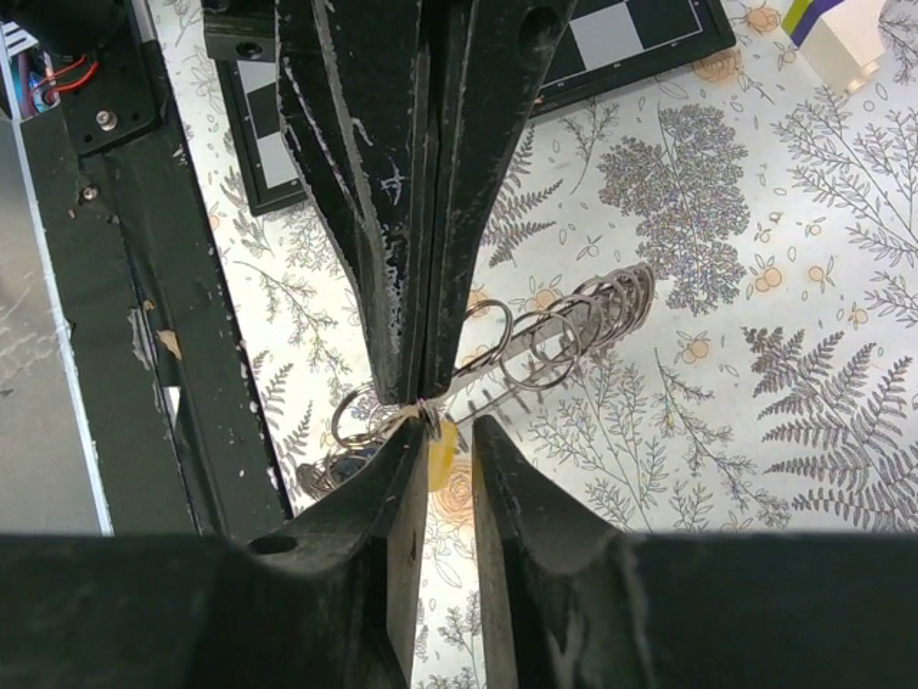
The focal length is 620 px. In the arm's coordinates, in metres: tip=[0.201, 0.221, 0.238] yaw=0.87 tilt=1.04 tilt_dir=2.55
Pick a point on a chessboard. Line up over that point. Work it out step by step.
Chessboard: pixel (630, 39)
Going straight down, the gripper lands at: (520, 441)
Offset right in the picture ~ 0.073 m
Offset up in the picture ~ 0.241 m
Picture right, in the arm's axes = (cos(yaw), sin(yaw)) = (cos(0.87), sin(0.87)) = (0.645, 0.764)
Picture up, in the arm's axes = (-sin(yaw), cos(yaw)) = (-0.764, 0.645)
Move = offset right * picture right + offset up * picture up = 0.073 * (0.645, 0.764) + 0.241 * (-0.764, 0.645) = (-0.137, 0.211) m
Goal = tip + move = (0.201, 0.221) + (-0.137, 0.211) = (0.064, 0.432) m
Length of the move = sqrt((-0.137)**2 + 0.211**2) = 0.252 m
Lined up to begin with (within 0.02 m)? 0.252 >= 0.02, so no
